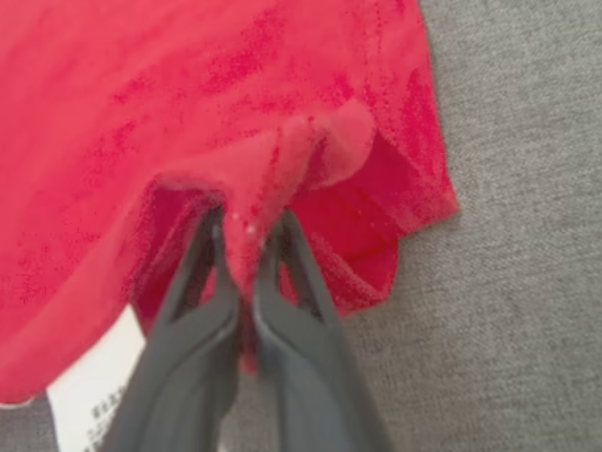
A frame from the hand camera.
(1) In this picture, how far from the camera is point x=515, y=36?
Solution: 167 millimetres
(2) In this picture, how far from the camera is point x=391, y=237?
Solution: 156 millimetres
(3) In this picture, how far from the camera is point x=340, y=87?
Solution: 175 millimetres
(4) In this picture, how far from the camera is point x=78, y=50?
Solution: 228 millimetres
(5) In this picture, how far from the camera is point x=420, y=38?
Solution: 173 millimetres
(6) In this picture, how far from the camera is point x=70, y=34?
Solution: 234 millimetres
